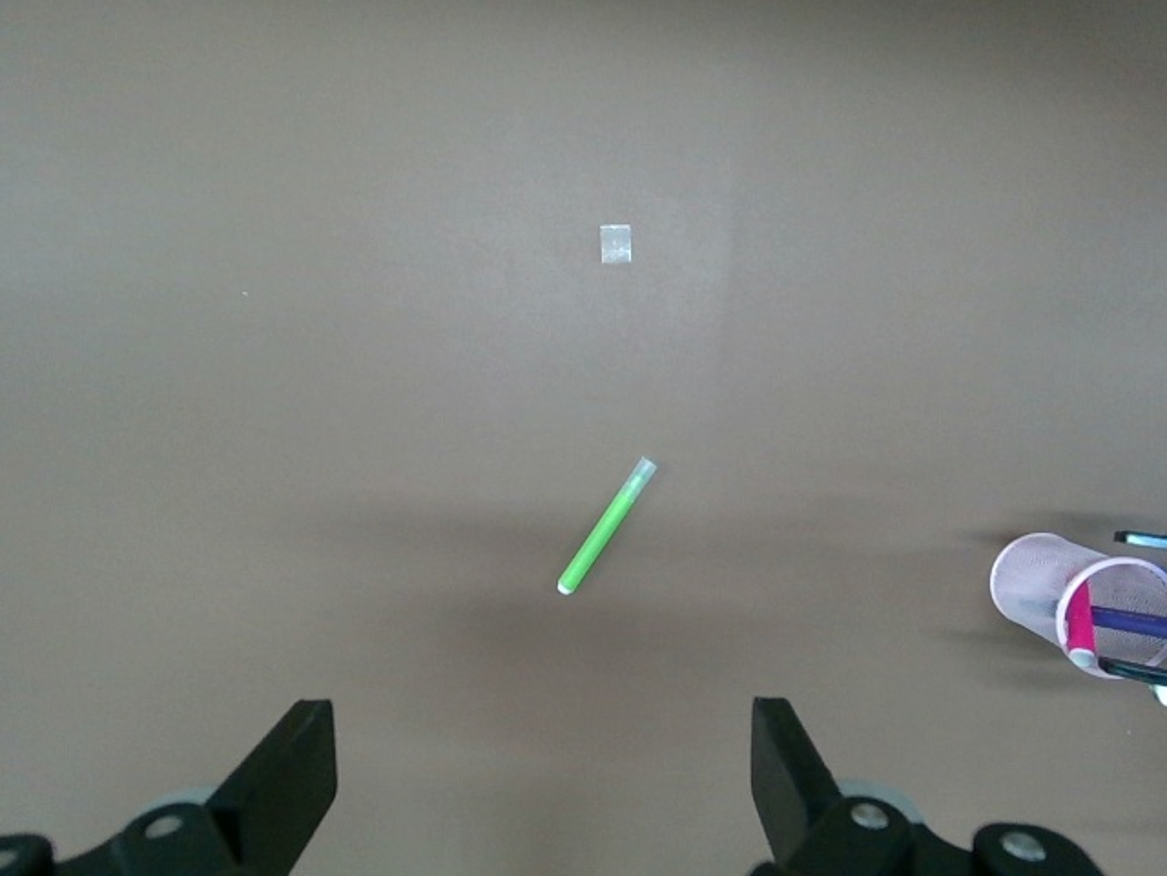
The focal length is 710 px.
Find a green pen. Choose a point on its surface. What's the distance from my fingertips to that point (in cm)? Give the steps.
Where the fingertips would meet: at (544, 713), depth ≈ 16.4 cm
Green pen: at (593, 546), depth ≈ 58.0 cm
Forward = object depth - fingertip depth = 58.0 - 16.4 = 41.6 cm
Right of the fingertips ≈ 1.4 cm
Down from the fingertips ≈ 2.0 cm
Distance = sqrt(forward^2 + right^2 + down^2) = sqrt(41.6^2 + 1.4^2 + 2.0^2) = 41.7 cm
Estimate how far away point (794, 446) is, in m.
0.579
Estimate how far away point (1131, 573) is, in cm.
51.2
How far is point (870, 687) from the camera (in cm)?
60.5
